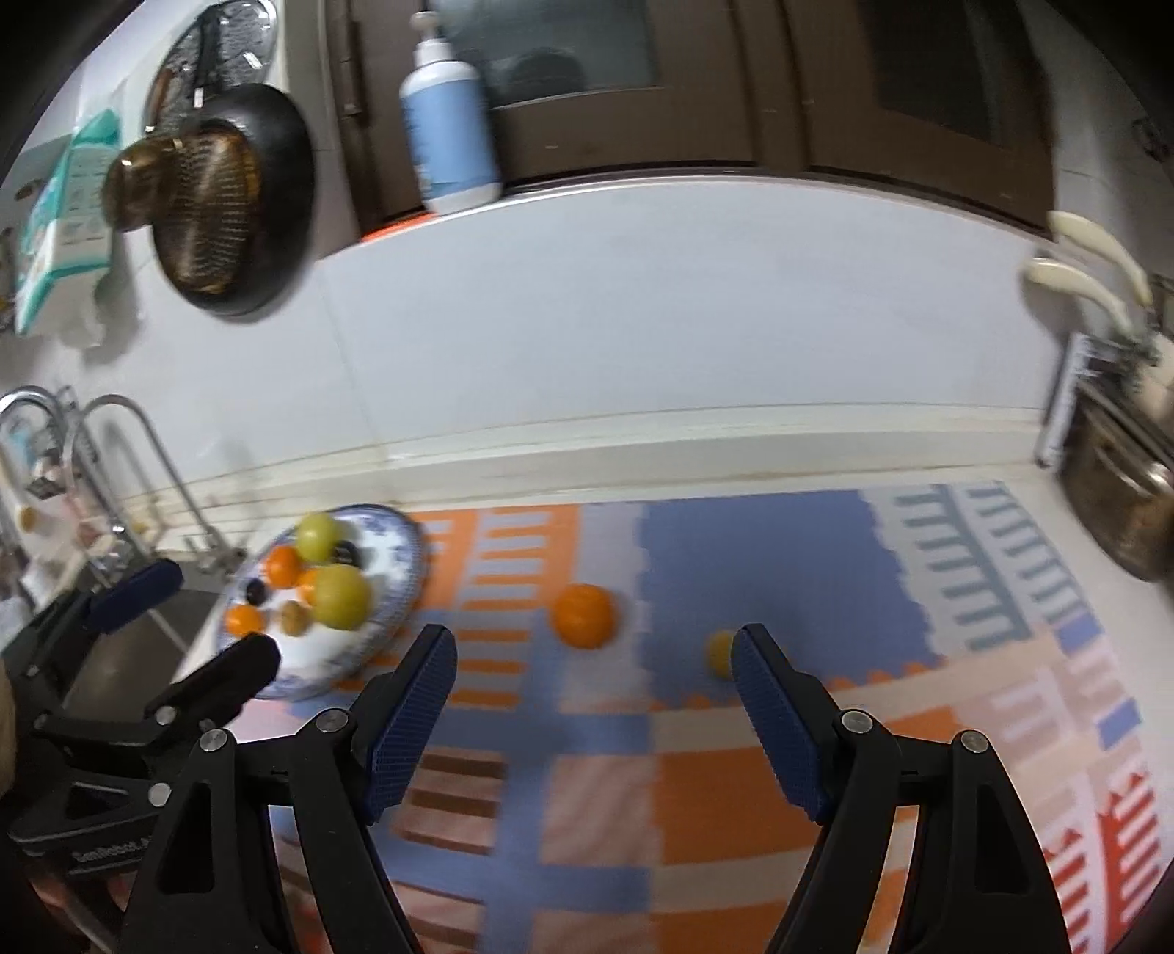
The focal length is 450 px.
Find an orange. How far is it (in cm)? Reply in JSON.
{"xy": [584, 615], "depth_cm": 25.3}
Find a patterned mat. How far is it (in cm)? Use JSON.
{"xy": [734, 734], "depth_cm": 20.9}
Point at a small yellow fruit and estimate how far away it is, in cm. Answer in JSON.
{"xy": [720, 652], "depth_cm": 23.2}
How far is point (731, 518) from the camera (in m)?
0.338
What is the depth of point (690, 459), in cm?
37.2
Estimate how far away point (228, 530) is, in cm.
44.1
